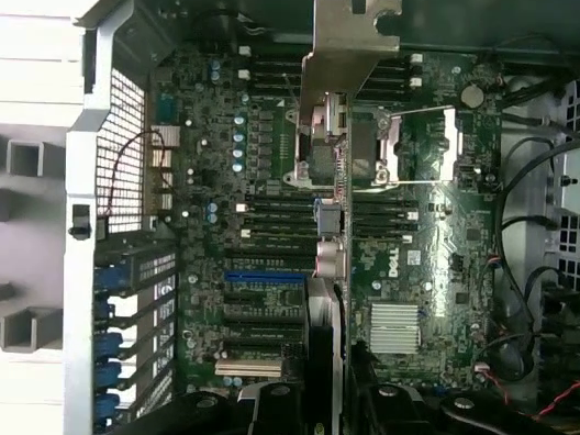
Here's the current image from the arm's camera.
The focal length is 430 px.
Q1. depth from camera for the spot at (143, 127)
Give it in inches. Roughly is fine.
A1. The distance from the camera to the spot at (143, 127) is 14 in.

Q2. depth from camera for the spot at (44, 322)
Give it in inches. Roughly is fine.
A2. The distance from the camera to the spot at (44, 322) is 15 in.

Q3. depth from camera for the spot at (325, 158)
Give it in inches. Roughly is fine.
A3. The distance from the camera to the spot at (325, 158) is 15 in.

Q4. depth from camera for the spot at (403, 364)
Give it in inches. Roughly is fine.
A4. The distance from the camera to the spot at (403, 364) is 15 in.

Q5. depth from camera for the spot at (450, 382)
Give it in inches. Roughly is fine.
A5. The distance from the camera to the spot at (450, 382) is 15 in.

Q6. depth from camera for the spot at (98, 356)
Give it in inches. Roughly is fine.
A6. The distance from the camera to the spot at (98, 356) is 10 in.

